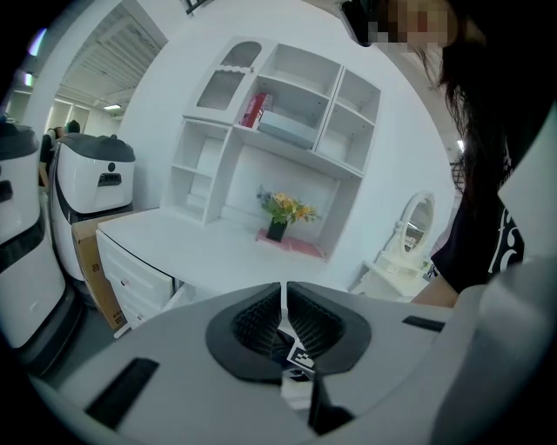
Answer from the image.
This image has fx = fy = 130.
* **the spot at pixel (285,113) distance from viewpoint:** 71.5 centimetres
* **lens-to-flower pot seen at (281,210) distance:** 61.8 centimetres
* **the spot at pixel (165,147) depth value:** 68.9 centimetres
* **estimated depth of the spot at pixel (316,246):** 88.0 centimetres
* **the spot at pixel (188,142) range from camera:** 57.9 centimetres
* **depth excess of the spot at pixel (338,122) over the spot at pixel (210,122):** 15.6 centimetres
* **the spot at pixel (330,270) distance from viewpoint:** 61.8 centimetres
